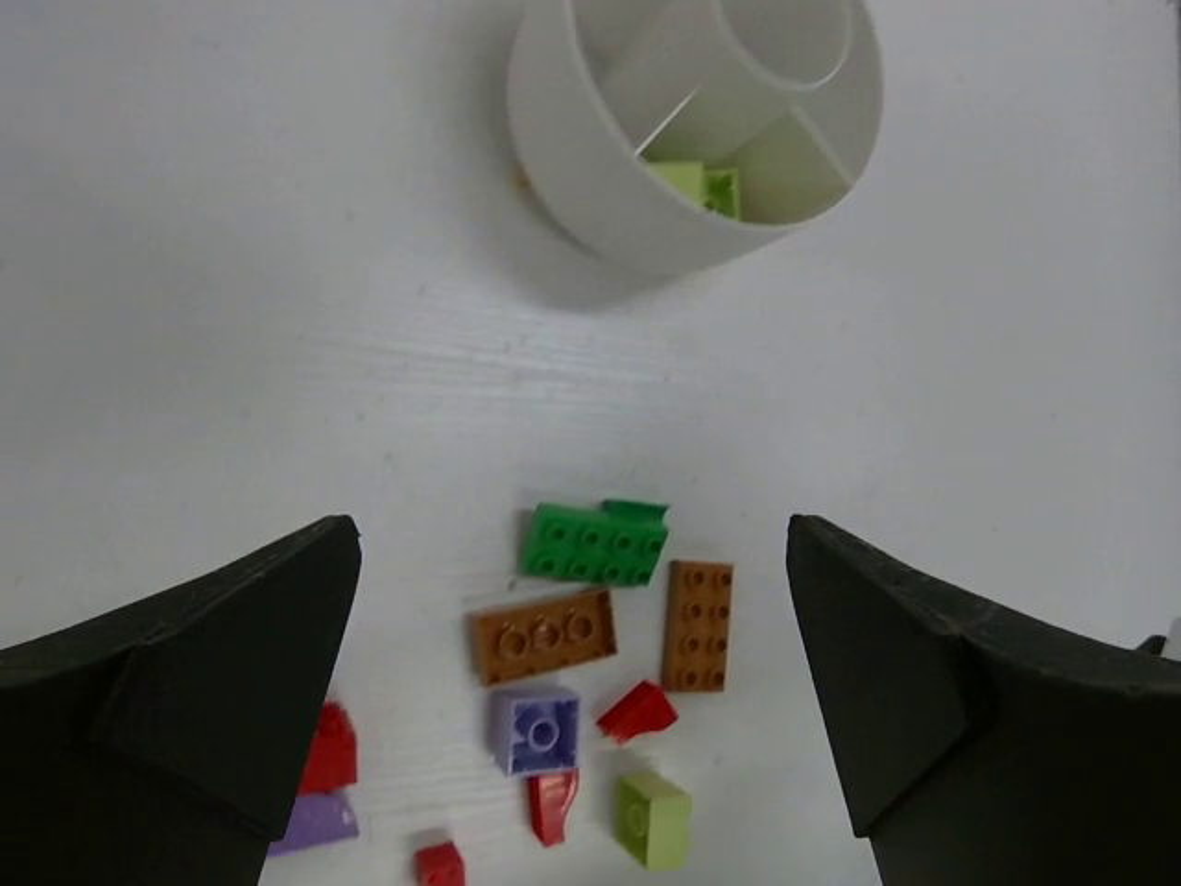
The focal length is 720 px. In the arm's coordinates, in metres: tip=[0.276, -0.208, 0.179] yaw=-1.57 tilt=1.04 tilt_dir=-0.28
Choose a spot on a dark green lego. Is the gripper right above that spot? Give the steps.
Dark green lego: pixel (609, 545)
Spot straight below the gripper: (407, 525)
Error right in the picture ~ 0.087 m
Error up in the picture ~ -0.010 m
Picture right, in the arm's axes = (cos(yaw), sin(yaw)) = (cos(-1.57), sin(-1.57)) = (0.001, -1.000)
Picture up, in the arm's axes = (-sin(yaw), cos(yaw)) = (1.000, 0.001)
Move = error right * picture right + error up * picture up = 0.087 * (0.001, -1.000) + (-0.010) * (1.000, 0.001) = (-0.010, -0.087) m
Target = tip + move = (0.276, -0.208) + (-0.010, -0.087) = (0.266, -0.295) m
Distance to move = sqrt((-0.010)**2 + (-0.087)**2) = 0.088 m
Lined up (within 0.02 m)? 0.088 >= 0.02, so no
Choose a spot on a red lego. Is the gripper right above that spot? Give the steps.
Red lego: pixel (641, 711)
Spot straight below the gripper: (407, 525)
Error right in the picture ~ 0.105 m
Error up in the picture ~ -0.087 m
Picture right, in the arm's axes = (cos(yaw), sin(yaw)) = (cos(-1.57), sin(-1.57)) = (0.001, -1.000)
Picture up, in the arm's axes = (-sin(yaw), cos(yaw)) = (1.000, 0.001)
Move = error right * picture right + error up * picture up = 0.105 * (0.001, -1.000) + (-0.087) * (1.000, 0.001) = (-0.087, -0.105) m
Target = tip + move = (0.276, -0.208) + (-0.087, -0.105) = (0.189, -0.313) m
Distance to move = sqrt((-0.087)**2 + (-0.105)**2) = 0.136 m
Lined up (within 0.02 m)? 0.136 >= 0.02, so no
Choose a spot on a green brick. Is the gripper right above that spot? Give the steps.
Green brick: pixel (654, 811)
Spot straight below the gripper: (407, 525)
Error right in the picture ~ 0.103 m
Error up in the picture ~ -0.126 m
Picture right, in the arm's axes = (cos(yaw), sin(yaw)) = (cos(-1.57), sin(-1.57)) = (0.001, -1.000)
Picture up, in the arm's axes = (-sin(yaw), cos(yaw)) = (1.000, 0.001)
Move = error right * picture right + error up * picture up = 0.103 * (0.001, -1.000) + (-0.126) * (1.000, 0.001) = (-0.126, -0.103) m
Target = tip + move = (0.276, -0.208) + (-0.126, -0.103) = (0.150, -0.311) m
Distance to move = sqrt((-0.126)**2 + (-0.103)**2) = 0.163 m
Lined up (within 0.02 m)? 0.163 >= 0.02, so no
